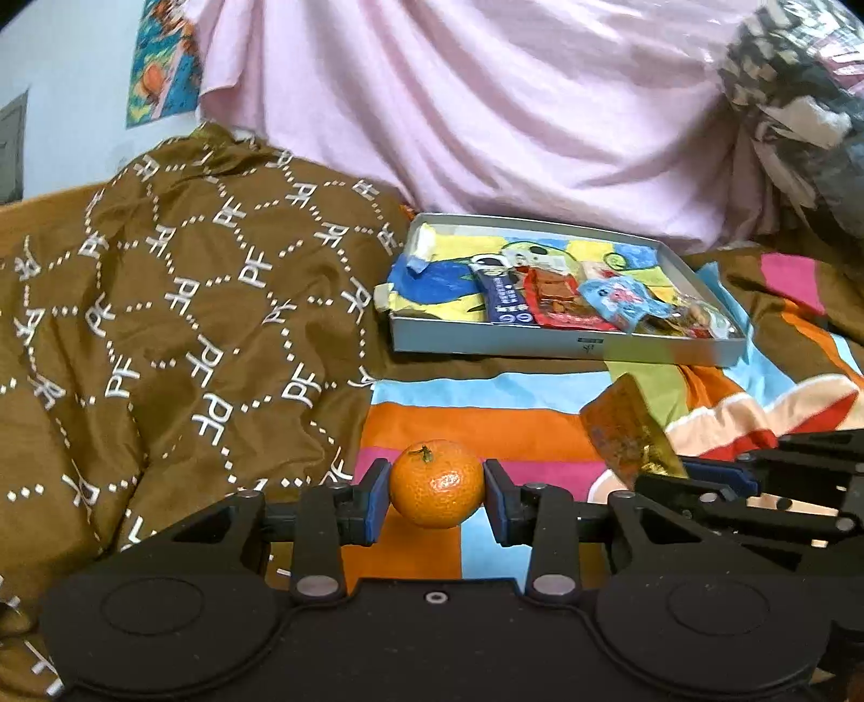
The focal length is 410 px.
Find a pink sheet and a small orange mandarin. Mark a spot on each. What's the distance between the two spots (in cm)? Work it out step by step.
Pink sheet: at (512, 108), depth: about 46.8 cm
Small orange mandarin: at (437, 483), depth: about 13.1 cm
Offset in the image plane: about 41.8 cm
Depth offset = 46.8 - 13.1 = 33.7 cm
Distance = sqrt(offset in the image plane^2 + depth offset^2) = sqrt(41.8^2 + 33.7^2) = 53.7 cm
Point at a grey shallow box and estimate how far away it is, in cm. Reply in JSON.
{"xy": [567, 346], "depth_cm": 32.3}
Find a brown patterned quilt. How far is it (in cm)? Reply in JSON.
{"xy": [178, 324], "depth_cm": 26.2}
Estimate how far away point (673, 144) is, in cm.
46.3
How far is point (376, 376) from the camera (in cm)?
34.5
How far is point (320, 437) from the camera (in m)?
0.249
